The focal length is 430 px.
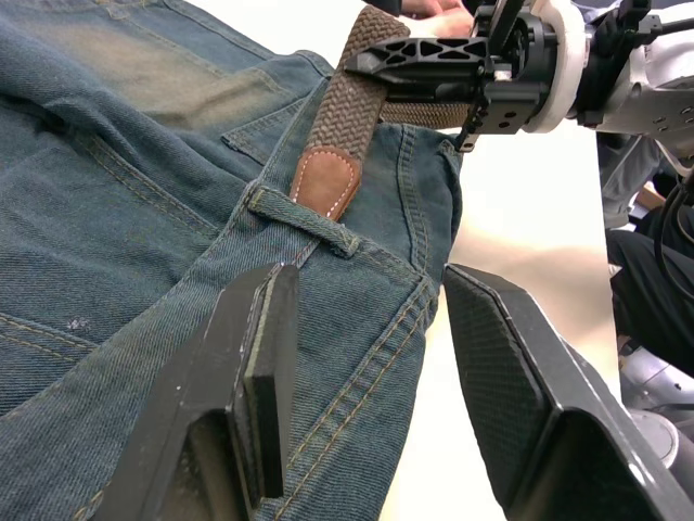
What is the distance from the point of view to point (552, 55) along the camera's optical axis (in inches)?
8.30

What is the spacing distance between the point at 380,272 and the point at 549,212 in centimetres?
19.2

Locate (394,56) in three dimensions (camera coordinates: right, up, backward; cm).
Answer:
(2.6, 10.4, -22.0)

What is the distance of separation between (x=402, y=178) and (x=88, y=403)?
0.668 ft

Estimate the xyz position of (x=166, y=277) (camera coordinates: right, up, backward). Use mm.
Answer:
(-75, -8, -178)

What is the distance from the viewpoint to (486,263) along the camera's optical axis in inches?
10.39

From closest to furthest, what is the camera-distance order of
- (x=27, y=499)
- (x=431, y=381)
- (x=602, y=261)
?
(x=27, y=499)
(x=431, y=381)
(x=602, y=261)

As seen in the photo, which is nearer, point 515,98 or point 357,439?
point 357,439

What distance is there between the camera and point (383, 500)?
0.145 metres

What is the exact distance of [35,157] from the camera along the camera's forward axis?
0.666ft

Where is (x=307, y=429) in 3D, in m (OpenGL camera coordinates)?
(-0.013, -0.061, -0.151)

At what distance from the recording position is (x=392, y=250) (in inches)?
8.88

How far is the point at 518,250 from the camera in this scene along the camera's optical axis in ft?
0.927

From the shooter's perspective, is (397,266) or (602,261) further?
(602,261)

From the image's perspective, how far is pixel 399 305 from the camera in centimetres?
19.8

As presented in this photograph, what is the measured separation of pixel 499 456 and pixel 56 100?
26.2 centimetres

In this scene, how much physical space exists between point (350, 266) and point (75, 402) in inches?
4.73

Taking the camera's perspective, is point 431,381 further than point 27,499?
Yes

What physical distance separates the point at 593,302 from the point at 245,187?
8.85 inches

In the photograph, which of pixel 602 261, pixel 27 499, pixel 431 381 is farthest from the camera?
pixel 602 261

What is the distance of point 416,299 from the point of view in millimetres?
204

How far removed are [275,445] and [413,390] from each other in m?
0.116

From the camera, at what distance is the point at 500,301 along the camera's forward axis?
2.92 inches
